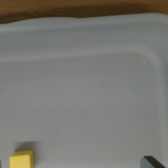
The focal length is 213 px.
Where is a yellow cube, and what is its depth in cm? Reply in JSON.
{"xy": [21, 159], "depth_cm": 46.1}
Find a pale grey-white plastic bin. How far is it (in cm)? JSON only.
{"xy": [73, 31], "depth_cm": 45.8}
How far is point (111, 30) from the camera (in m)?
0.468
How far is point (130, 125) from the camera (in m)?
0.515
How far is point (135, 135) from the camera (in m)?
0.514
